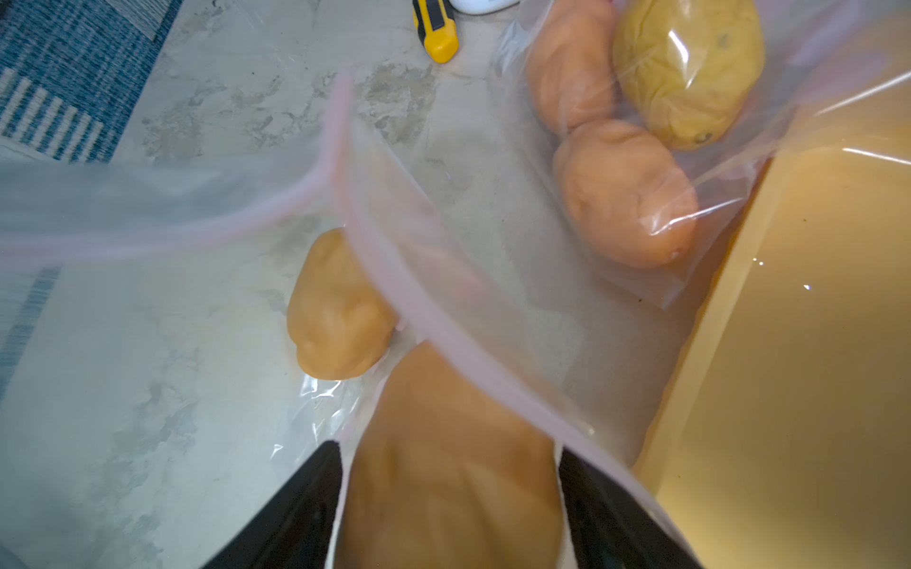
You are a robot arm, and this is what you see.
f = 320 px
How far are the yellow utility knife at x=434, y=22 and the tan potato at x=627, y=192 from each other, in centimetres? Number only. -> 24.3
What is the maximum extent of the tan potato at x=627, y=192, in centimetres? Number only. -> 8.7
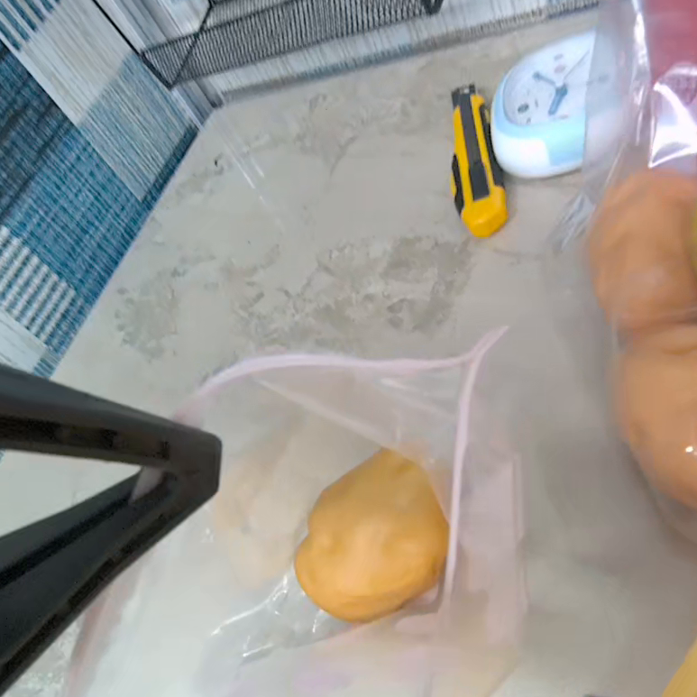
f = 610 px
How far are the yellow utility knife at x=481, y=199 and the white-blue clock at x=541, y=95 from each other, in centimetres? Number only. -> 8.4
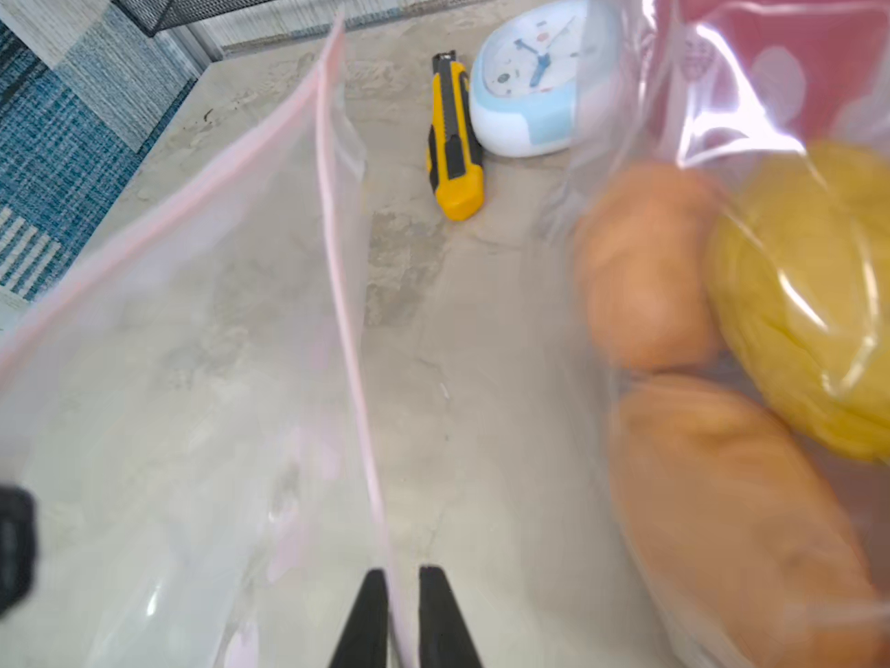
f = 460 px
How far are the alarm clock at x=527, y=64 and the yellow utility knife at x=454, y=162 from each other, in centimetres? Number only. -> 7.6
